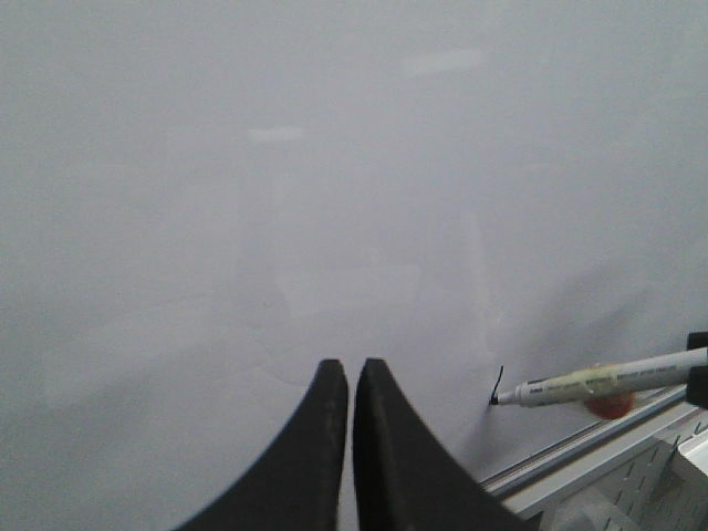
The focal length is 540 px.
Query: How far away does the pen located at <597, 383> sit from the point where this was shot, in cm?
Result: approx. 33.0 cm
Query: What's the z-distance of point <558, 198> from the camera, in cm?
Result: approx. 28.6 cm
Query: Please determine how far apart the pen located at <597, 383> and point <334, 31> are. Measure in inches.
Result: approx. 10.3 in
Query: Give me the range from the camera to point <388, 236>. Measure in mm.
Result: approx. 234 mm
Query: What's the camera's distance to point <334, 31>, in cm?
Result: approx. 18.4 cm
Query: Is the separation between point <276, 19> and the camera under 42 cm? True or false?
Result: true
